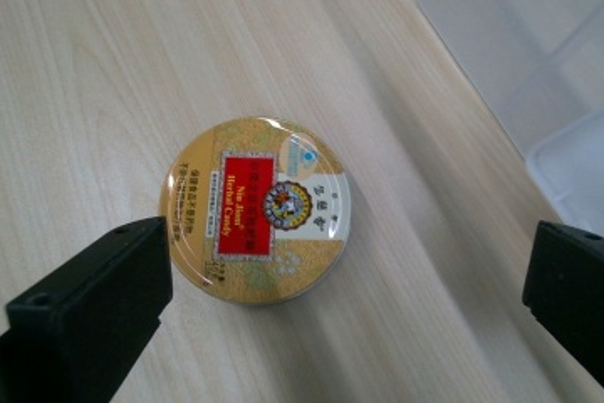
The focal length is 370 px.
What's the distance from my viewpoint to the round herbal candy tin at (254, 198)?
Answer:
About 0.133 m
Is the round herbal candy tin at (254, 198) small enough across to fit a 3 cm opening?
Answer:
No
